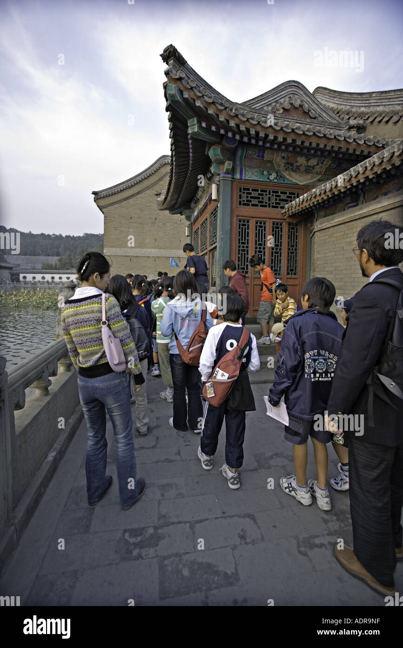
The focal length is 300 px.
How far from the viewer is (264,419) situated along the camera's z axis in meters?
4.15

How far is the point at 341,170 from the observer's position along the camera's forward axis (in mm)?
7102

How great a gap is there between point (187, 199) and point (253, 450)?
353 inches

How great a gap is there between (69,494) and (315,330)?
2429 millimetres

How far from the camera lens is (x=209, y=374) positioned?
268 cm

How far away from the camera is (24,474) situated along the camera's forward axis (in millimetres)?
2369

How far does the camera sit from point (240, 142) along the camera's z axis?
245 inches

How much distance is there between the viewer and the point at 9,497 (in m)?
2.05

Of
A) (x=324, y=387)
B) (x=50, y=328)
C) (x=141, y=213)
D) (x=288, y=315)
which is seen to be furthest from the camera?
(x=141, y=213)

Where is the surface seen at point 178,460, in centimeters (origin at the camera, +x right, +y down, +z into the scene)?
(-24, 140, 309)

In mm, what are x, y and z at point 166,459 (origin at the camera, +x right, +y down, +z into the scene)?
(-362, 1398, 3094)

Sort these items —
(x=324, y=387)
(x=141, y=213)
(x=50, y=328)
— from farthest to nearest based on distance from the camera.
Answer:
(x=141, y=213) > (x=50, y=328) > (x=324, y=387)

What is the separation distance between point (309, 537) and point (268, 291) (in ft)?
14.8

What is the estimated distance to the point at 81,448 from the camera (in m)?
3.29

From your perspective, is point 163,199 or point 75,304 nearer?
point 75,304

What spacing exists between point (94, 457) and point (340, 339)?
214 centimetres

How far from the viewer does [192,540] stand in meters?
2.10

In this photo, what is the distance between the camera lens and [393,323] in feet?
5.14

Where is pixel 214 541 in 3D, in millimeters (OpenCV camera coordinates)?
(89, 1506, 2086)

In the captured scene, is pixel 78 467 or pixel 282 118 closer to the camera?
pixel 78 467

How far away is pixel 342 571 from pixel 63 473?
7.82 feet

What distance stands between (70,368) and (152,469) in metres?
1.78
